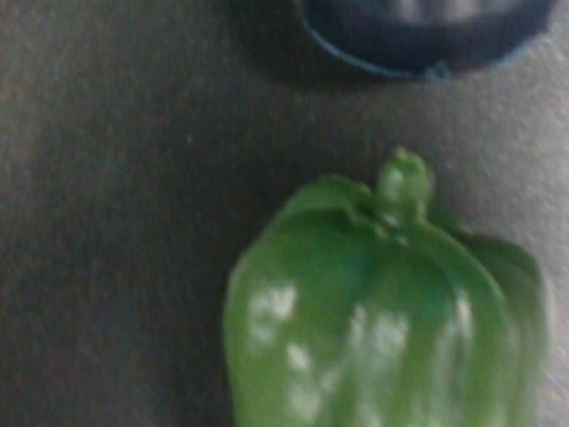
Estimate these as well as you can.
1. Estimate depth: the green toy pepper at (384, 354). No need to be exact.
~11 centimetres.
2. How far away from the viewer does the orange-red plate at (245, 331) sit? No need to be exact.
Not visible.
